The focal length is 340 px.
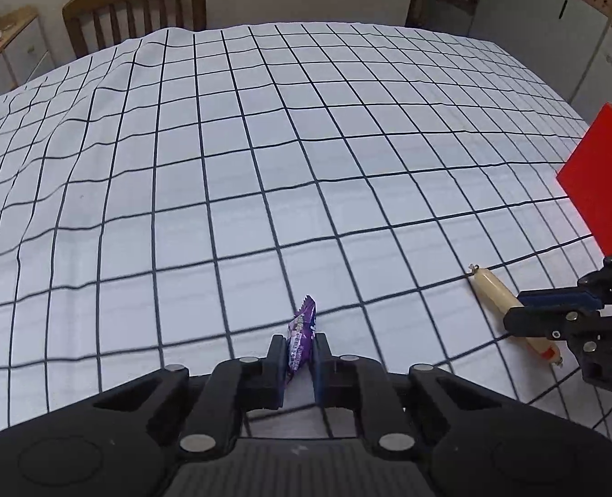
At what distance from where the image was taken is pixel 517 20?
4.812ft

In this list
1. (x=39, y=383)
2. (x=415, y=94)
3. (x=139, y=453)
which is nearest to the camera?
(x=139, y=453)

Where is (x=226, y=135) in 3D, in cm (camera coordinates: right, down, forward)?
(-6.2, -8.9, 25.2)

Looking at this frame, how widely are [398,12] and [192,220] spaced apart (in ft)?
4.112

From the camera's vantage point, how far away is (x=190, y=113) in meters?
0.267

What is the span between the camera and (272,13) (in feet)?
2.939

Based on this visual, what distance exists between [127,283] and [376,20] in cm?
125.5

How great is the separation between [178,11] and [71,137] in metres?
0.747

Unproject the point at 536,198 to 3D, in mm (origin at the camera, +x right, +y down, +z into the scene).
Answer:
(205, -46, 249)

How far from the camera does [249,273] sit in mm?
188

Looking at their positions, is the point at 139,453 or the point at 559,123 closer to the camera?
the point at 139,453

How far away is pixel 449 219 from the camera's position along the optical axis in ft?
0.732

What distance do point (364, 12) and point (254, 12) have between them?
393mm

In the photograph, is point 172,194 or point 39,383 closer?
point 39,383

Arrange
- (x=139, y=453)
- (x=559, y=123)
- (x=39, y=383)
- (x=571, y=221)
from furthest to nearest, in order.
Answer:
(x=559, y=123) > (x=571, y=221) > (x=39, y=383) > (x=139, y=453)

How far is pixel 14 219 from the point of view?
0.634ft

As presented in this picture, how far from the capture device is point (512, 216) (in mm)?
232

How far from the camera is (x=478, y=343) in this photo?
174mm

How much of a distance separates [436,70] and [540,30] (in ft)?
6.359

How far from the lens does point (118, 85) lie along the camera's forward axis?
0.948 feet

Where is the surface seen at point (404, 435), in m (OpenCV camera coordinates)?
(0.020, 0.038, 0.060)

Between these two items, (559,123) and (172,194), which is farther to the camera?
(559,123)

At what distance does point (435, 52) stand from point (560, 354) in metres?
0.415
